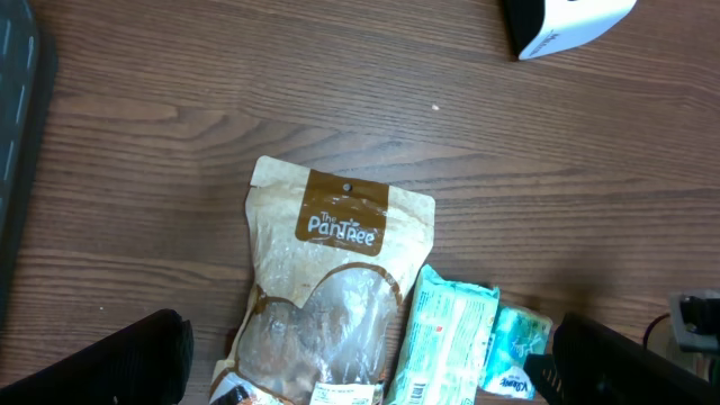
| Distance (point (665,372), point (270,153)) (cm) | 28.2 |
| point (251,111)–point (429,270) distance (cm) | 19.9 |
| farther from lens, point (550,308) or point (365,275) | point (550,308) |
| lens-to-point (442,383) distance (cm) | 30.9 |
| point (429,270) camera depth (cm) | 31.0 |
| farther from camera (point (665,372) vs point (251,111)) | point (251,111) |
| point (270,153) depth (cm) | 30.4 |
